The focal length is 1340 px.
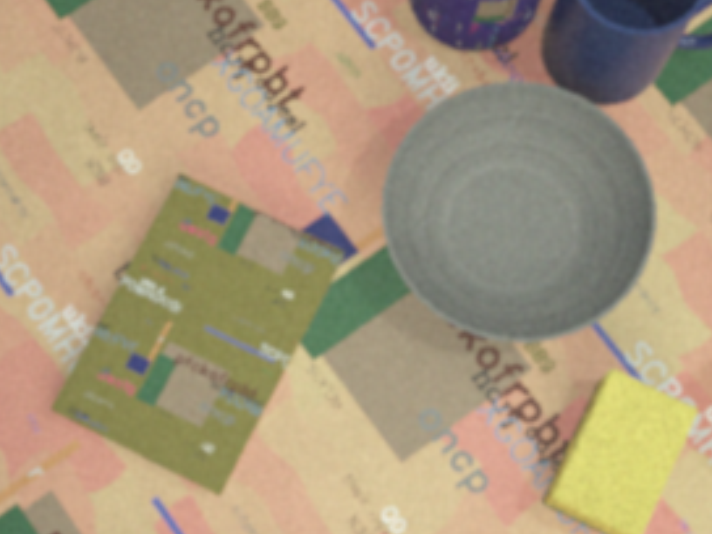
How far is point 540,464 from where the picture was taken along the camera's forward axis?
833 mm

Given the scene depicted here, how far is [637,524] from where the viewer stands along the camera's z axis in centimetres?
79.2

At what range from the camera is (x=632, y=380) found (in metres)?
0.817

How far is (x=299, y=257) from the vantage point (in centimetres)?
85.2

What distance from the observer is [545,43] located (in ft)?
2.937

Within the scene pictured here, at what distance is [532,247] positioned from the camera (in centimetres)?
87.0
